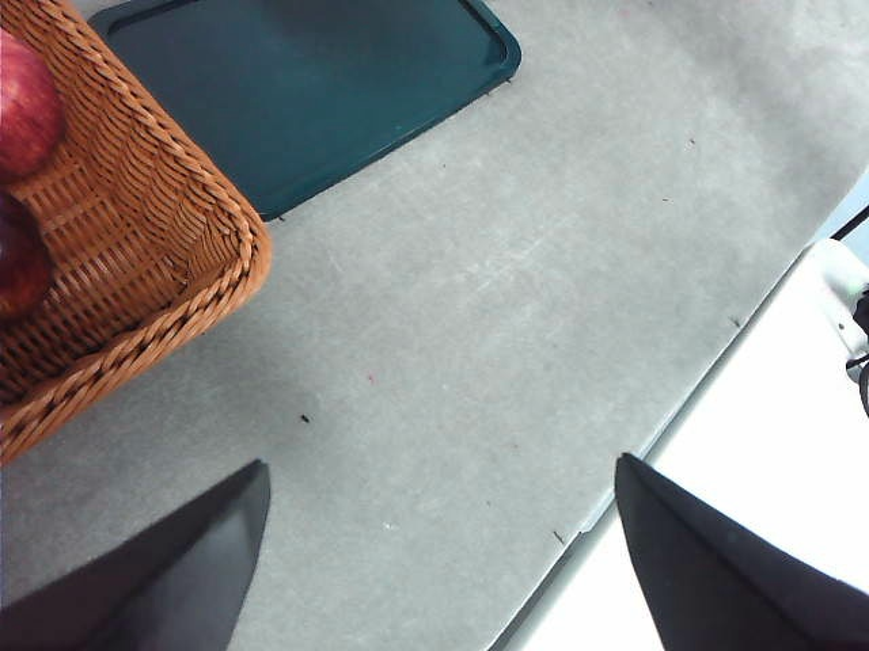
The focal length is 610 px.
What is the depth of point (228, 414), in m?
0.321
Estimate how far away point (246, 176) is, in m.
0.366
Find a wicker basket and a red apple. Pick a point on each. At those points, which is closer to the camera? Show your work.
Wicker basket: at (158, 244), depth ≈ 32.8 cm
Red apple: at (31, 109), depth ≈ 27.8 cm
Compare the depths: 27.8 < 32.8
Answer: red apple
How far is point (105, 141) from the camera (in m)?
0.315
